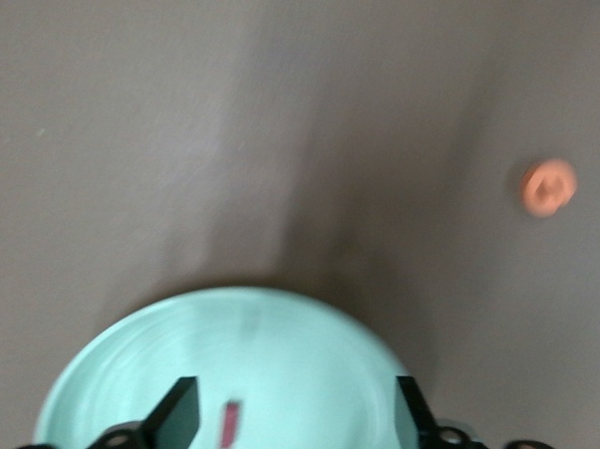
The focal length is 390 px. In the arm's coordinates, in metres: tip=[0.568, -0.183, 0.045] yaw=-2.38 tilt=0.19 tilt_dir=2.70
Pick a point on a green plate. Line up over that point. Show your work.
Green plate: pixel (309, 373)
Where the gripper would land: (296, 340)
Error right in the image ≈ 0.006 m
Error up in the image ≈ -0.021 m
Image right, in the arm's axes = (cos(yaw), sin(yaw)) = (cos(-2.38), sin(-2.38)) = (-0.724, -0.690)
Image up, in the arm's axes = (-sin(yaw), cos(yaw)) = (0.690, -0.724)
Move = error right · image right + error up · image up = 0.006 · (-0.724, -0.690) + (-0.021) · (0.690, -0.724) = (-0.019, 0.011) m
Goal = tip + move = (0.568, -0.183) + (-0.019, 0.011) = (0.549, -0.172) m
Distance to move = √((-0.019)² + 0.011²) = 0.022 m
Lined up before moving (within 0.02 m)? 0.022 ≥ 0.02, so no
